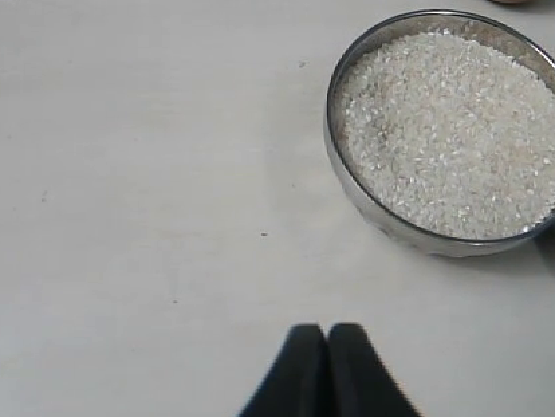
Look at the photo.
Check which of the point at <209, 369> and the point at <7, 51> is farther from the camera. the point at <7, 51>
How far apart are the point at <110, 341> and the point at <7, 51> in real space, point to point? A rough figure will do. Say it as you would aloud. one hundred eighty-seven millimetres
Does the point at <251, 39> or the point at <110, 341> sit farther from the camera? the point at <251, 39>
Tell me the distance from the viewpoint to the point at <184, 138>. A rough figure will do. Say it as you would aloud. three hundred eighty-nine millimetres
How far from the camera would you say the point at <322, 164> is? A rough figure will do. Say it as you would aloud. three hundred ninety millimetres
